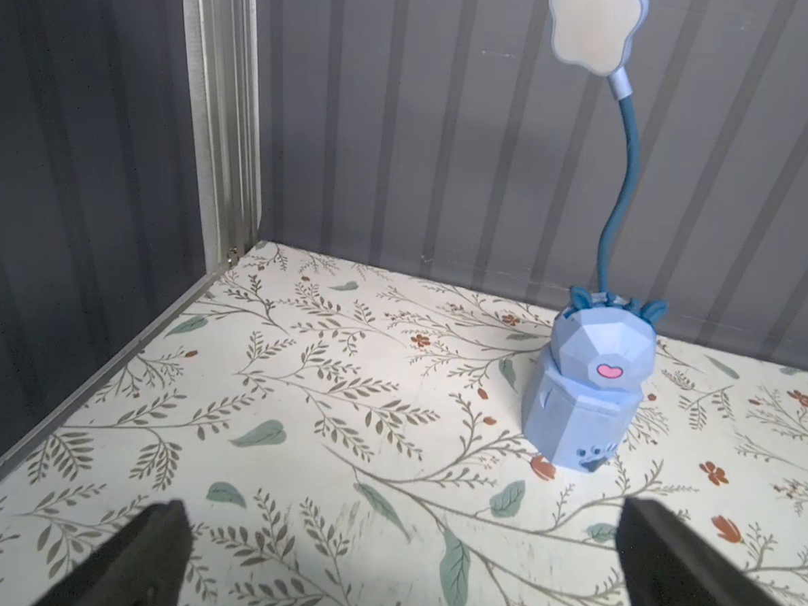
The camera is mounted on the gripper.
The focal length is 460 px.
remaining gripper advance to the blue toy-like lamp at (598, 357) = 0.137 m
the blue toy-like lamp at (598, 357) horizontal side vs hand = Right
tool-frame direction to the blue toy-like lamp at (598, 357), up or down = Down
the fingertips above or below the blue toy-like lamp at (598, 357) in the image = Below
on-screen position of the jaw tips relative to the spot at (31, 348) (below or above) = Below
